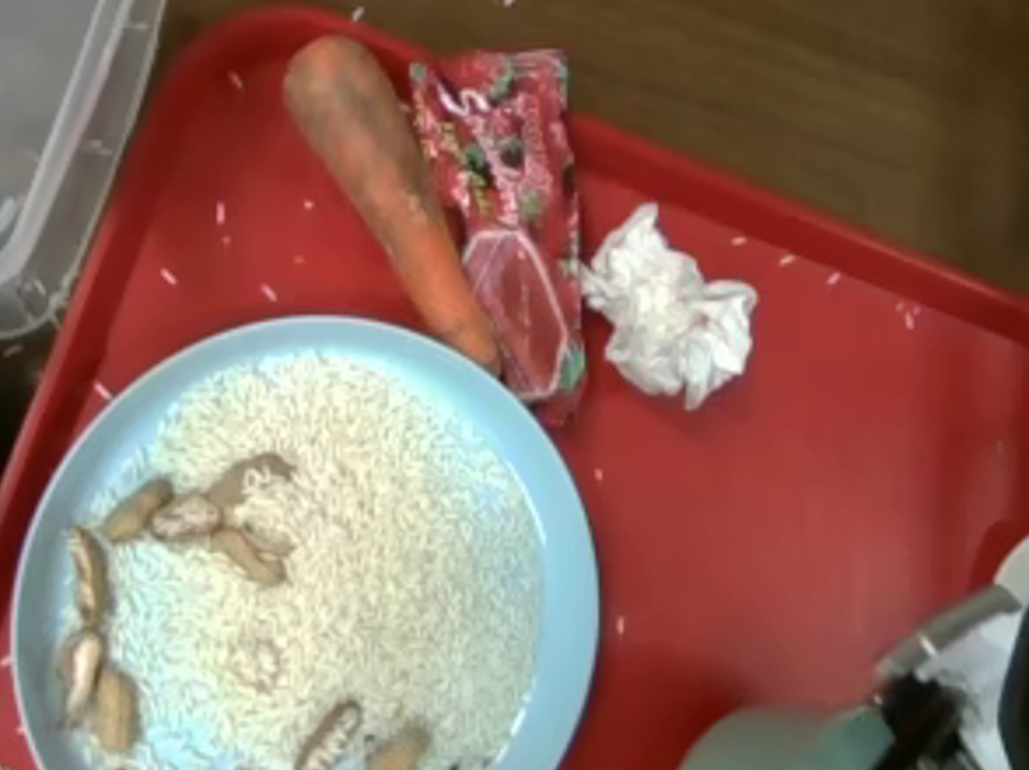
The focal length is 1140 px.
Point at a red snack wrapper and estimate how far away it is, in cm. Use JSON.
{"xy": [488, 99], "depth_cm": 39.9}
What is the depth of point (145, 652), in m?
0.35
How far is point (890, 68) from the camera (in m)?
0.48
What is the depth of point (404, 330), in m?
0.38
